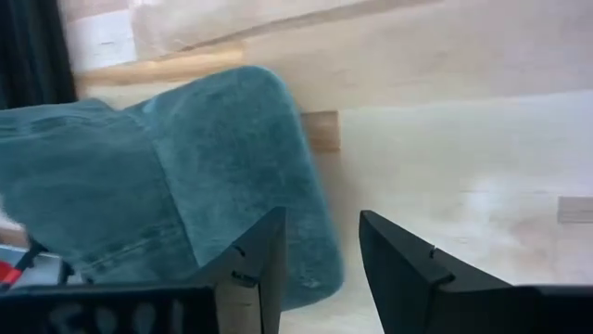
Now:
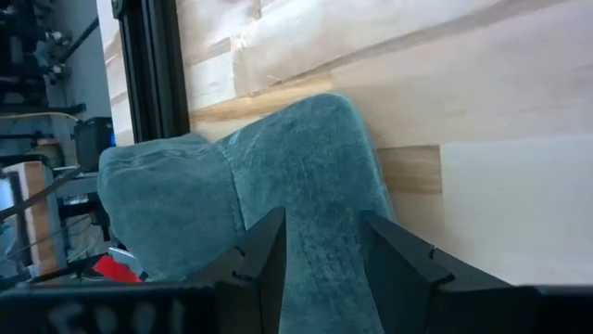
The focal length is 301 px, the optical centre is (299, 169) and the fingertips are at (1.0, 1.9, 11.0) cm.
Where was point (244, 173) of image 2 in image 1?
[167, 143]
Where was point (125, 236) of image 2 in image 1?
[23, 215]
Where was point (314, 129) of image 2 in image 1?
[243, 100]
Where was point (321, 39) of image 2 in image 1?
[232, 7]
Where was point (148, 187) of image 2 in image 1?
[50, 159]
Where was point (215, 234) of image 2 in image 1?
[140, 206]
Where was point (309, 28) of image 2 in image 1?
out of view
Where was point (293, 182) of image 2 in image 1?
[224, 151]
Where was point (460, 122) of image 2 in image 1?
[353, 91]
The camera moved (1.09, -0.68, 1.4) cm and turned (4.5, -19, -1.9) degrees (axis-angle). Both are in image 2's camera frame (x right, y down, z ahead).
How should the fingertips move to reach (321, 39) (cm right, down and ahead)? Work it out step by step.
Same point in image 1: (232, 7)
Lens distortion: small
Without the rotation = (232, 7) rotated by (-4.5, 19, 1.9) degrees = (338, 38)
Parallax in x = 338 - 321 = 17 px
Pixels from centre = 338 - 299 = 39 px
Depth = (focal length * move right - pixels from centre * move ahead) / parallax = (301 * 1.09 - 39 * 1.4) / 17 = (328.09 - 54.6) / 17 = 273.49 / 17 = 16.1 cm
Right of the camera = (x - centre x) * depth / focal length = (321 - 299) * 16.1 / 301 = 1.2 cm
Down from the camera = (y - centre y) * depth / focal length = (39 - 169) * 16.1 / 301 = -7.0 cm
Offset = (right, down, depth) - fingertips = (1.2, -7.0, 16.1) - (1.0, 1.9, 11.0) = (0.2, -8.9, 5.1) cm
Would closing now pinch that exact spot? no
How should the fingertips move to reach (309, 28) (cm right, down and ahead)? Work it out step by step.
Same point in image 1: out of view, so can't triangulate
Estimated depth ≈ 17.0 cm
Right of the camera = (x - centre x) * depth / focal length = (309 - 299) * 17.0 / 301 = 0.6 cm
Down from the camera = (y - centre y) * depth / focal length = (28 - 169) * 17.0 / 301 = -8.0 cm
Offset = (right, down, depth) - fingertips = (0.6, -8.0, 17.0) - (1.0, 1.9, 11.0) = (-0.4, -9.9, 6.0) cm
Would closing now pinch that exact spot? no
